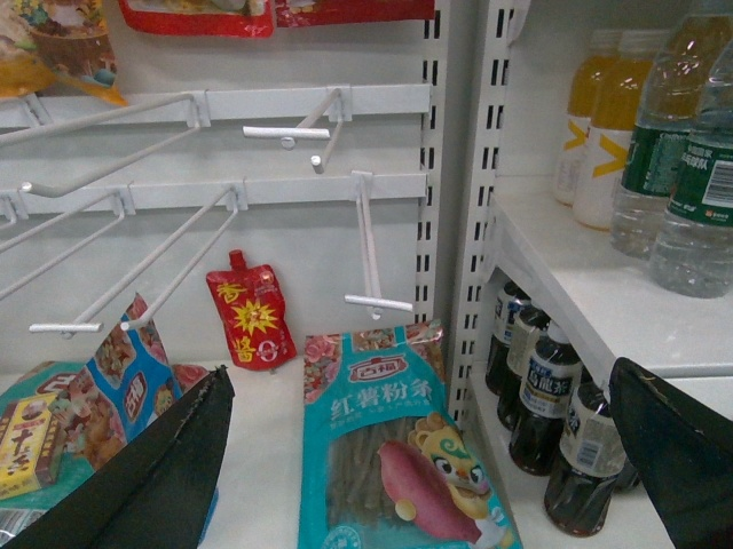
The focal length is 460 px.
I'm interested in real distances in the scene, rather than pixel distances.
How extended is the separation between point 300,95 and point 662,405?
1.567ft

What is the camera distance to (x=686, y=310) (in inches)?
13.81

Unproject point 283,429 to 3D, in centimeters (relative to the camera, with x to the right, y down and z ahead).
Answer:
(-11.4, 17.2, 56.2)

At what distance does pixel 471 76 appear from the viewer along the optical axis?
0.55m

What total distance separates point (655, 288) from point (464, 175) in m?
0.29

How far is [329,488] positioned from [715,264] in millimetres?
393

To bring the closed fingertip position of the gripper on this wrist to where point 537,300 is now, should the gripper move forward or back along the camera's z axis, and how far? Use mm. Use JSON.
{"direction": "forward", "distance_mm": 336}

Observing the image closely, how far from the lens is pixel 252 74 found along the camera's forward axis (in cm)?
48.2

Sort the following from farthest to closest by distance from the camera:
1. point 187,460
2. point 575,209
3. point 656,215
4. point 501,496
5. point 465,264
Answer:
point 465,264, point 501,496, point 575,209, point 656,215, point 187,460

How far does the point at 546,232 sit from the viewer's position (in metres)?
0.48

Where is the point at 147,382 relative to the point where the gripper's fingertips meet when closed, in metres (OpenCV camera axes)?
(-0.212, 0.060, 0.306)

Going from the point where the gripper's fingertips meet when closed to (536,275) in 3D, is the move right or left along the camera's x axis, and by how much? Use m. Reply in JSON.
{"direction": "right", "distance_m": 0.143}

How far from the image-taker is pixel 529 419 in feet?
1.75

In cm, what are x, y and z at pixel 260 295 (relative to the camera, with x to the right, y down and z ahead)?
(-15.6, 0.9, 61.8)

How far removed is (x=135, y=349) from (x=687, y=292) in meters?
0.46

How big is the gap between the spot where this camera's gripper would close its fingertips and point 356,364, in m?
0.52

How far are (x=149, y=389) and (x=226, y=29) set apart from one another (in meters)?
0.35

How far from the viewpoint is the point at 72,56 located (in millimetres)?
426

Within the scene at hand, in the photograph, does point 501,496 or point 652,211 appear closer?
point 652,211

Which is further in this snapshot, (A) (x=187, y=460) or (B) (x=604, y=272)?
(B) (x=604, y=272)

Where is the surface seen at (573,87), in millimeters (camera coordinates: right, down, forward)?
(213, -221, 495)

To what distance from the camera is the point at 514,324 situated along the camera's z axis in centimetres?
57.4

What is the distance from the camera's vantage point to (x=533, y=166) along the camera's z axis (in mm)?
574

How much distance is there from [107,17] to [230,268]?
11.73 inches

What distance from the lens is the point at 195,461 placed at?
0.267ft

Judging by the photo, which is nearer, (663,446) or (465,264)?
(663,446)

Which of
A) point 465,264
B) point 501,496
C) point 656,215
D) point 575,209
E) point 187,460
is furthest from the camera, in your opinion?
point 465,264
